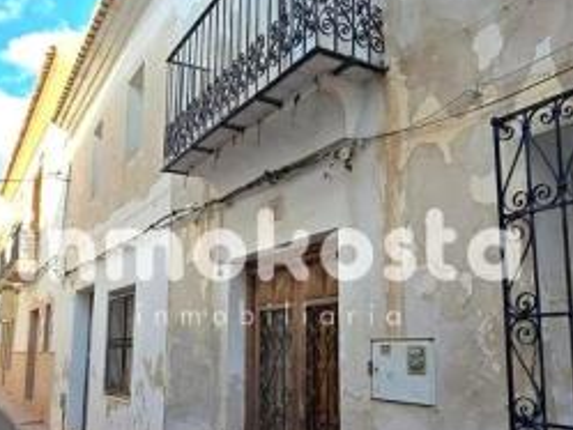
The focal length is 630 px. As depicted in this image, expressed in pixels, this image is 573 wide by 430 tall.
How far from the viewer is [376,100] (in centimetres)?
374

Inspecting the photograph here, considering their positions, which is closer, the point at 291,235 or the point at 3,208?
the point at 291,235

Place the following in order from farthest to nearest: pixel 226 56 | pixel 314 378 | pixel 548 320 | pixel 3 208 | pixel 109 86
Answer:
pixel 3 208 → pixel 109 86 → pixel 226 56 → pixel 314 378 → pixel 548 320

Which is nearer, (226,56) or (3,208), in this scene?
(226,56)

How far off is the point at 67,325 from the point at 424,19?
30.2ft

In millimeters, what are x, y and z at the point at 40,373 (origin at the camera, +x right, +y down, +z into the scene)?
(-5341, 3457, 13364)

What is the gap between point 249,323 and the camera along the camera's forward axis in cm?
519

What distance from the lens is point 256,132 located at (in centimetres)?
480

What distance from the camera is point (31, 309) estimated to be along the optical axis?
15337 millimetres

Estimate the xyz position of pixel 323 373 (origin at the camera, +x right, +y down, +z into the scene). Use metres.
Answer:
(0.25, 1.10, 4.30)

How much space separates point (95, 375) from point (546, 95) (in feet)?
25.1

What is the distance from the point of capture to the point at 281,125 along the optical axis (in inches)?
178

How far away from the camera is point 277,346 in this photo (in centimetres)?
484

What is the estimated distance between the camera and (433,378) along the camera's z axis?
304cm

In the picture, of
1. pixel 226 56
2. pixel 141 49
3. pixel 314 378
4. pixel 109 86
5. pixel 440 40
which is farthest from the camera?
pixel 109 86

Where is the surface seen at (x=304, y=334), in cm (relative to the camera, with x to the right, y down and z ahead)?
(13, 87, 453)

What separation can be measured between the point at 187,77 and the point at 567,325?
4.21 m

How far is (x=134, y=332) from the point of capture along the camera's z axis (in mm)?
7327

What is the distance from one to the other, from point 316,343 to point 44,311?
10830 mm

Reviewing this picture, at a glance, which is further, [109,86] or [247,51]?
[109,86]

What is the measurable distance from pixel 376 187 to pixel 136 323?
14.5ft

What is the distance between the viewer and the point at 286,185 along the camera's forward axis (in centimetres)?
453

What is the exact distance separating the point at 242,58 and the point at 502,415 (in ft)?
9.62
